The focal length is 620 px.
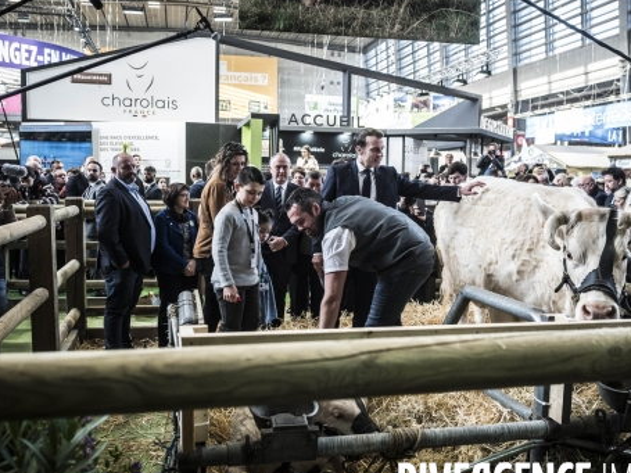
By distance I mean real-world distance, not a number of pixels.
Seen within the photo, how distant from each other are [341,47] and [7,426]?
135 ft

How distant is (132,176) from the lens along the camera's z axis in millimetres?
4866

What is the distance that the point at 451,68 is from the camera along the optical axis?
30656 mm

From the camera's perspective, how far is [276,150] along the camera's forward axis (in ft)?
44.3

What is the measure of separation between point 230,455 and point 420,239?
7.70 ft

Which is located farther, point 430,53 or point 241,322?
point 430,53

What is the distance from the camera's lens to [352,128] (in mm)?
15529

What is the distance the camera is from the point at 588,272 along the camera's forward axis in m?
3.47

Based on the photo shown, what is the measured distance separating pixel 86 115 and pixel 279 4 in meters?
5.37

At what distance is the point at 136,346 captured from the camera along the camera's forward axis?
5.46 metres

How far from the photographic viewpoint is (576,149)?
19.6 meters

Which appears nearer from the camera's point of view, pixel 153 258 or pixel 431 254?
pixel 431 254

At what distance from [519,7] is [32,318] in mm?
26373

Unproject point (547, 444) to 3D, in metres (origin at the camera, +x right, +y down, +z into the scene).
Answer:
(0.88, 0.79, 2.32)

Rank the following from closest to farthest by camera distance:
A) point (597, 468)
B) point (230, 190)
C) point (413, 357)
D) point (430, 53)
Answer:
point (413, 357) < point (597, 468) < point (230, 190) < point (430, 53)

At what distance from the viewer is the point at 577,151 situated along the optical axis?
19087mm

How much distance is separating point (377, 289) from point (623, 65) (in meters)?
20.5

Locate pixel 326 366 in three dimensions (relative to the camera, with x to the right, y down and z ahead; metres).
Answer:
(0.02, 0.20, 0.94)

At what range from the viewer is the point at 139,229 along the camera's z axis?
4.68m

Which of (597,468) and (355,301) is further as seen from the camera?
(355,301)

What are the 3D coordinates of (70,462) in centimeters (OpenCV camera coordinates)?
(-50, 46, 129)

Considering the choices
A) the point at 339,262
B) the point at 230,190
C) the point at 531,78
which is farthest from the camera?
the point at 531,78

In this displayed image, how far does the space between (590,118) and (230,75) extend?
18296 mm
